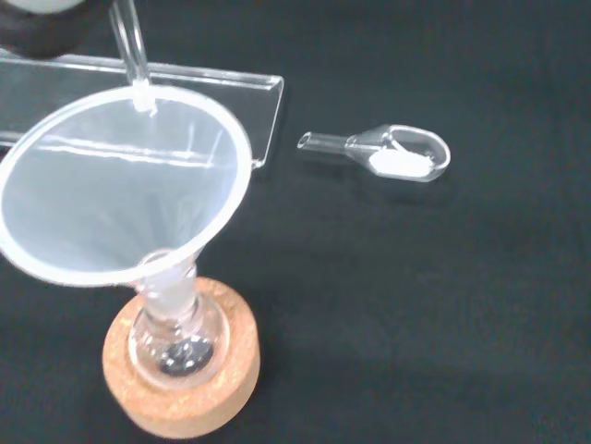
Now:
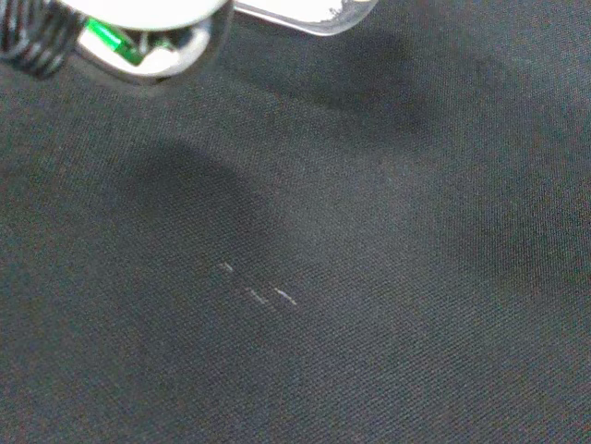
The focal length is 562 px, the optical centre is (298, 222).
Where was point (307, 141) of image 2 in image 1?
[432, 218]
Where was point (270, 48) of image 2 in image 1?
[411, 186]
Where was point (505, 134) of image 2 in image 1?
[516, 206]
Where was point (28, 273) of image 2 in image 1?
[347, 271]
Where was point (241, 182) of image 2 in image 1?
[410, 236]
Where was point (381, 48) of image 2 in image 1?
[456, 179]
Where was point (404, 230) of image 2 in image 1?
[477, 247]
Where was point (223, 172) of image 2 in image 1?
[403, 233]
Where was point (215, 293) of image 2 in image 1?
[409, 273]
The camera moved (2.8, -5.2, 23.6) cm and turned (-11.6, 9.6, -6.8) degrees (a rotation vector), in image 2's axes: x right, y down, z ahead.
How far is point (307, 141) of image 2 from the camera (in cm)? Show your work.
In image 1: (432, 218)
Lens distortion: small
With the camera's turn undone = (432, 218) rotated by (11.6, -9.6, 6.8) degrees = (343, 114)
Disparity in x = 343 - 307 = 36 px
Pixels from centre = 343 - 298 = 45 px
Depth = (focal length · move right - pixels from centre · move ahead) / disparity = (562 · 2.8 - 45 · 23.6) / 36 = (1573.6 - 1062) / 36 = 511.6 / 36 = 14.2 cm
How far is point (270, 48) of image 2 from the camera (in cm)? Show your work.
In image 1: (411, 186)
Lens distortion: small
With the camera's turn undone = (411, 186) rotated by (11.6, -9.6, 6.8) degrees = (328, 79)
Disparity in x = 328 - 270 = 58 px
Pixels from centre = 328 - 298 = 30 px
Depth = (focal length · move right - pixels from centre · move ahead) / disparity = (562 · 2.8 - 30 · 23.6) / 58 = (1573.6 - 708) / 58 = 865.6 / 58 = 14.9 cm
